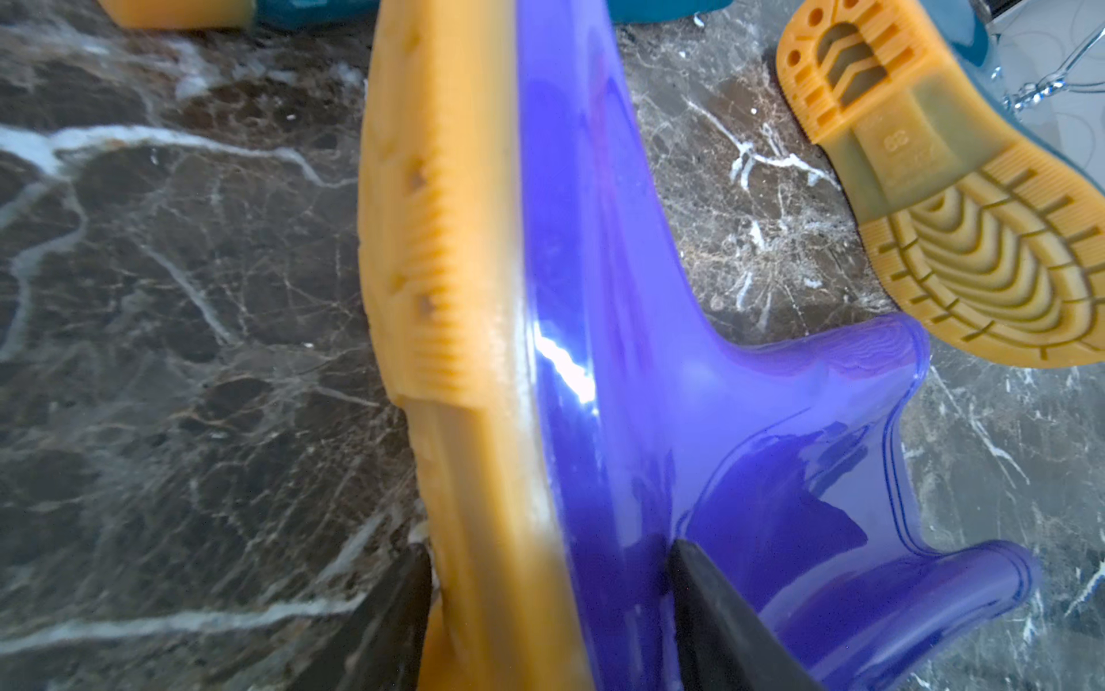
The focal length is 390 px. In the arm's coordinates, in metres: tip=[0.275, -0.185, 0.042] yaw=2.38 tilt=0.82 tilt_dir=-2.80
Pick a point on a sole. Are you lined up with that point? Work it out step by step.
Sole: at (980, 219)
Going straight down, the gripper lands at: (547, 563)
Offset right in the image ≈ 0.242 m
Offset up in the image ≈ 0.134 m
Image right, in the arm's axes = (cos(yaw), sin(yaw)) = (cos(2.38), sin(2.38)) = (-0.724, 0.690)
Image up, in the arm's axes = (-sin(yaw), cos(yaw)) = (-0.690, -0.724)
Move = offset right · image right + offset up · image up = 0.242 · (-0.724, 0.690) + 0.134 · (-0.690, -0.724) = (-0.268, 0.070) m
Target = tip + move = (0.275, -0.185) + (-0.268, 0.070) = (0.007, -0.115) m
Length of the move = √((-0.268)² + 0.070²) = 0.277 m
Lined up (within 0.02 m)? 0.277 ≥ 0.02, so no
